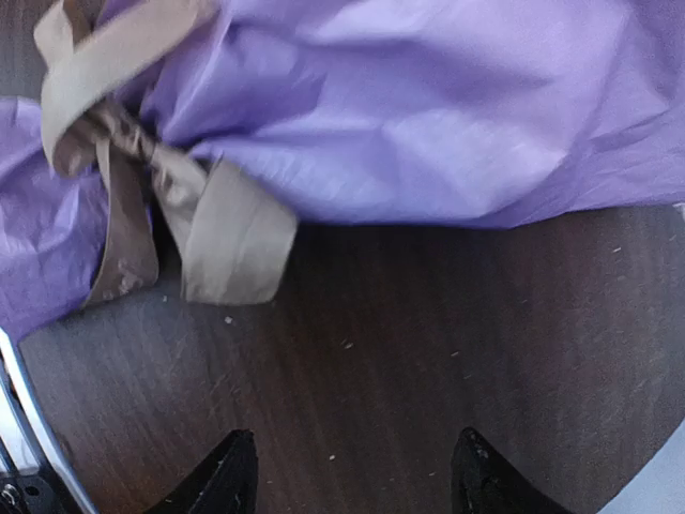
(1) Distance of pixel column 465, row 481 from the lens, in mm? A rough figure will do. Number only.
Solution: 79
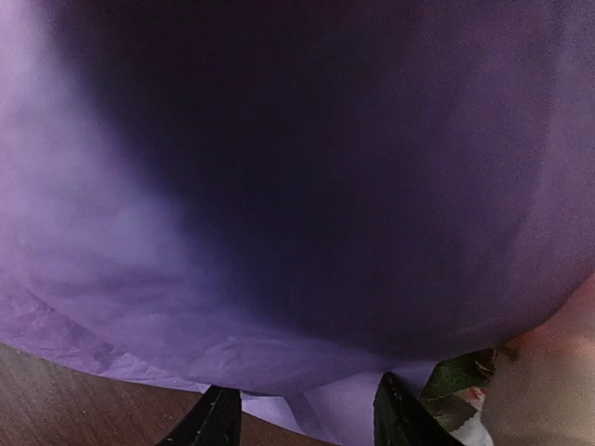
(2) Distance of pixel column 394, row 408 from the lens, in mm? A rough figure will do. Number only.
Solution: 71
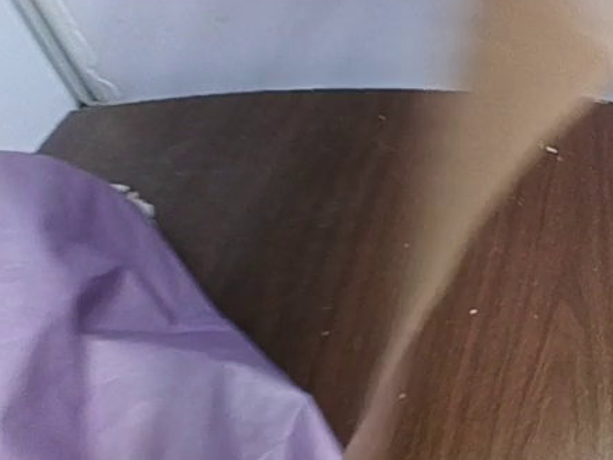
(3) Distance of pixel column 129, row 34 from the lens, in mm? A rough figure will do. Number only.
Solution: 544
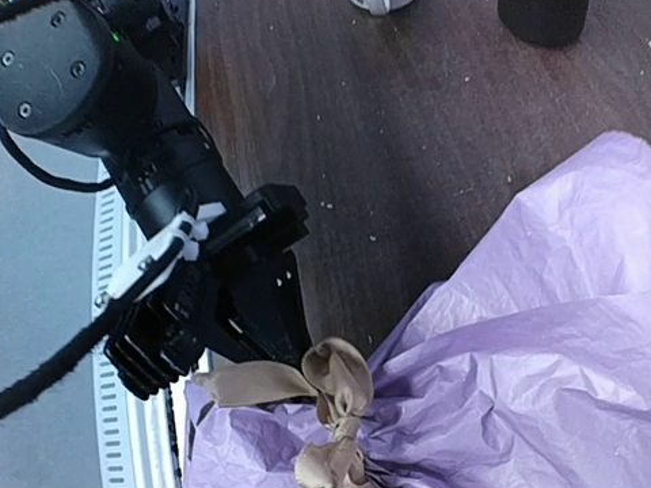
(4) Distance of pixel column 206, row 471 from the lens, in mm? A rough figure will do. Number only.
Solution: 236
